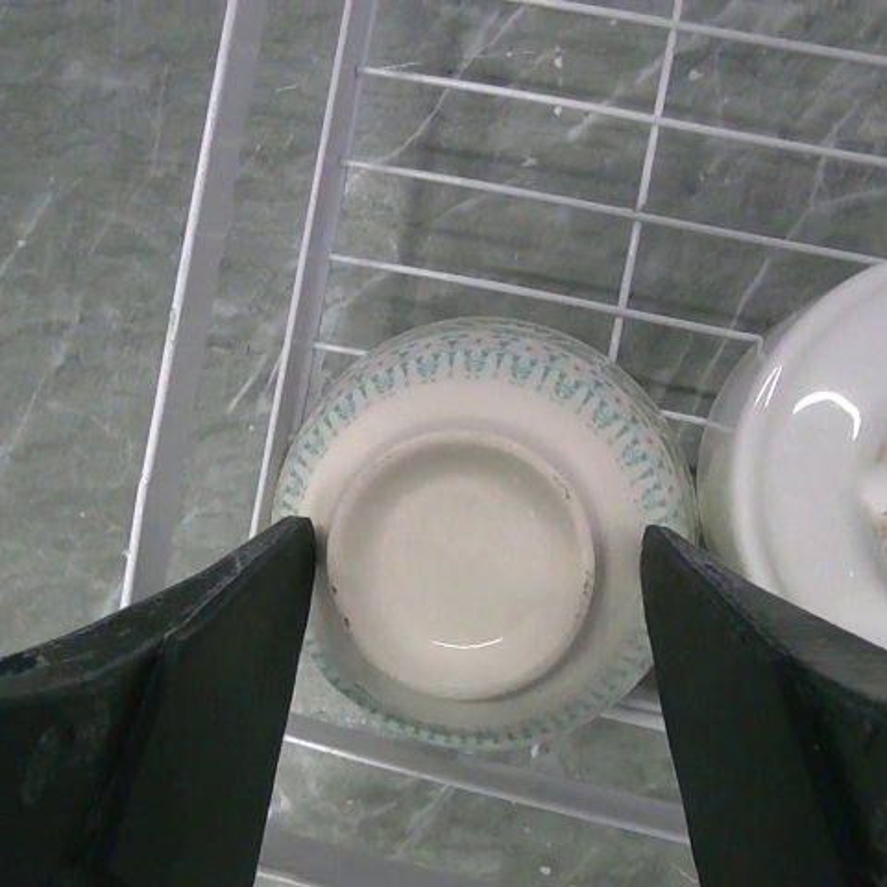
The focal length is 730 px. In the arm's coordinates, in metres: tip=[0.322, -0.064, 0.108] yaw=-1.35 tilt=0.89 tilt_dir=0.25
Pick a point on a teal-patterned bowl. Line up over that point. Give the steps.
Teal-patterned bowl: at (481, 475)
Where the gripper would land: (492, 539)
Offset right in the picture: about -0.001 m
Offset up in the picture: about 0.014 m
Picture right, in the arm's axes = (cos(yaw), sin(yaw)) = (cos(-1.35), sin(-1.35)) = (0.219, -0.976)
Picture up, in the arm's axes = (-sin(yaw), cos(yaw)) = (0.976, 0.219)
Move = offset right * picture right + offset up * picture up = -0.001 * (0.219, -0.976) + 0.014 * (0.976, 0.219) = (0.013, 0.004) m
New position = tip + move = (0.322, -0.064) + (0.013, 0.004) = (0.335, -0.060) m
Distance to move = sqrt(0.013^2 + 0.004^2) = 0.014 m
Lined up already (within 0.02 m)? 0.014 < 0.02, so yes
